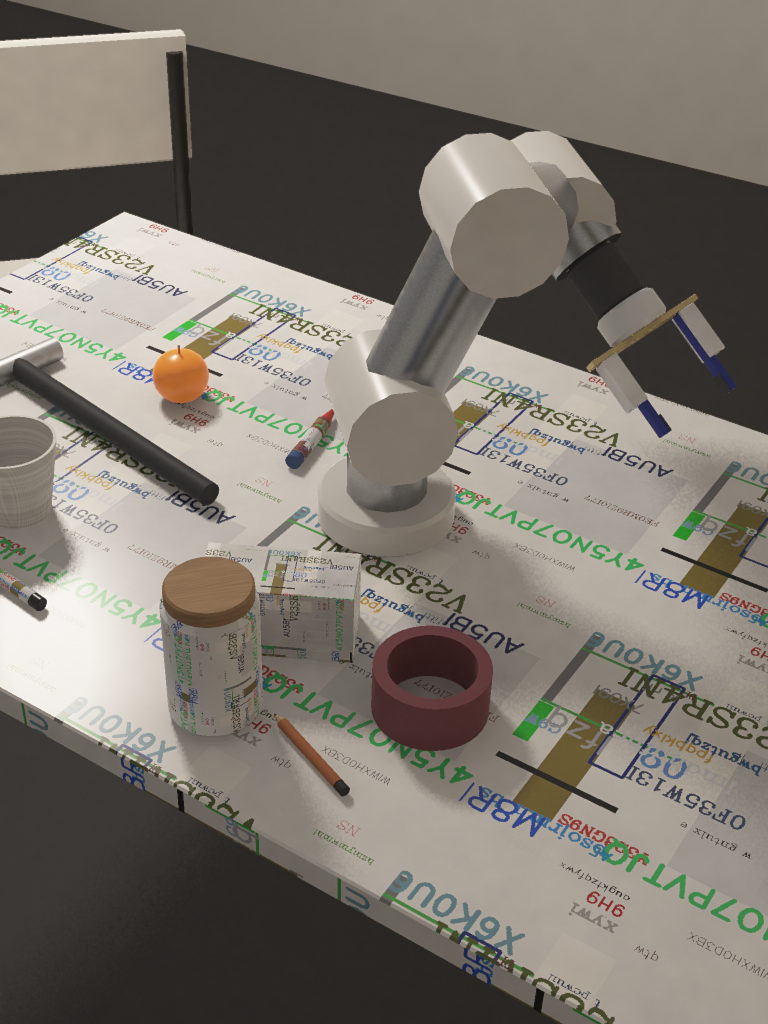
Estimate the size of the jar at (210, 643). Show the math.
Physical size ≈ 14.8 cm
Edges: (207, 556), (214, 735)
Size in pixels = √((214 - 207)² + (735 - 556)²) = 179 px
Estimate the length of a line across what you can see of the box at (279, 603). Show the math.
Physical size ≈ 9.4 cm
Edges: (276, 656), (284, 548)
Size in pixels = √((284 - 276)² + (656 - 548)²) = 108 px
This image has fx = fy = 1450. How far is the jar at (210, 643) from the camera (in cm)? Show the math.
Depth = focal length · physical size / size in pixels = 1450 · 14.8 / 179 = 119.9 cm
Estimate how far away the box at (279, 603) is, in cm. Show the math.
Depth = focal length · physical size / size in pixels = 1450 · 9.4 / 108 = 126.2 cm
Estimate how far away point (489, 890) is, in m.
1.079
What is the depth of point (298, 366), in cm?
165.2
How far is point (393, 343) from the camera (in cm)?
129.5
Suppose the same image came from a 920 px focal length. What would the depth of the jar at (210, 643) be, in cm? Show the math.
Depth = focal length · physical size / size in pixels = 920 · 14.8 / 179 = 76.1 cm
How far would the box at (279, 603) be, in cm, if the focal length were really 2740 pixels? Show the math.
Depth = focal length · physical size / size in pixels = 2740 · 9.4 / 108 = 238.5 cm
